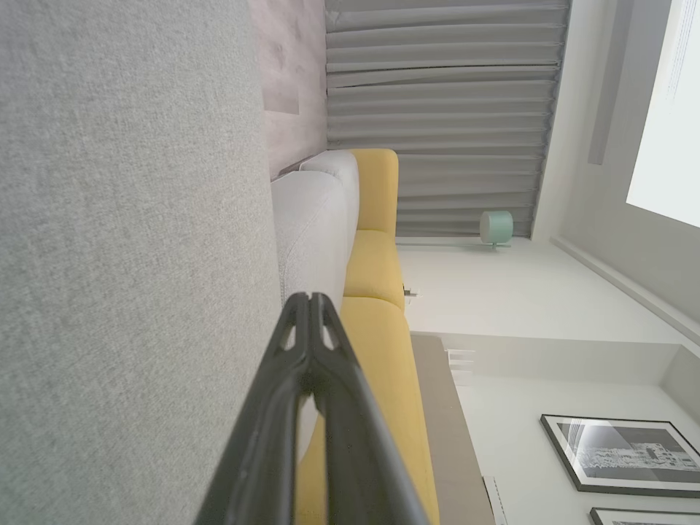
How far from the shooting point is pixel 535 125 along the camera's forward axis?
135.23 inches

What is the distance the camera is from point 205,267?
21.4cm

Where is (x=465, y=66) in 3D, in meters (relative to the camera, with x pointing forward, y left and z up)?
(3.284, -1.000, 1.714)

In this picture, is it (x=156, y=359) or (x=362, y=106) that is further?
(x=362, y=106)

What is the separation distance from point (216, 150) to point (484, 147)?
3.68 m

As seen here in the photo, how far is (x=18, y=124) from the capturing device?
98mm

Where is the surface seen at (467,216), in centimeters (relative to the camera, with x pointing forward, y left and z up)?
(377.6, -116.7, 45.8)

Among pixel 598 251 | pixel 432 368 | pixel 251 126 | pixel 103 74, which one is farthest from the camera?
pixel 598 251

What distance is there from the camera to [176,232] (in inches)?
7.15

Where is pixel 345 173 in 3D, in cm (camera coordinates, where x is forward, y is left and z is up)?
(192.9, 2.7, 47.2)

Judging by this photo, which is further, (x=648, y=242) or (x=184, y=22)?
(x=648, y=242)

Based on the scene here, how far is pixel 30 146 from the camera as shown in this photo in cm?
10.2

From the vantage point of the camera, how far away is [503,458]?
158.1 centimetres

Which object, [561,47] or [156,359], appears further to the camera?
[561,47]

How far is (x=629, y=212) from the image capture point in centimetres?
281.0

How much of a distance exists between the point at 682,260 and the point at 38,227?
3069 mm

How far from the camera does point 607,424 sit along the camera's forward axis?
1.75 m

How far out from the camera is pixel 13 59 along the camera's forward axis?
0.317ft

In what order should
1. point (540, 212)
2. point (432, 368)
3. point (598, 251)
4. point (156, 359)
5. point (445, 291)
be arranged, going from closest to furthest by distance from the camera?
point (156, 359), point (432, 368), point (445, 291), point (598, 251), point (540, 212)

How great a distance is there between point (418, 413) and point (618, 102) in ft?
10.26

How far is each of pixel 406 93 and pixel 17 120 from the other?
3661 millimetres

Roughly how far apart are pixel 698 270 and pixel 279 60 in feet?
8.55

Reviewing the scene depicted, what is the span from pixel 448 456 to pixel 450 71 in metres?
3.17
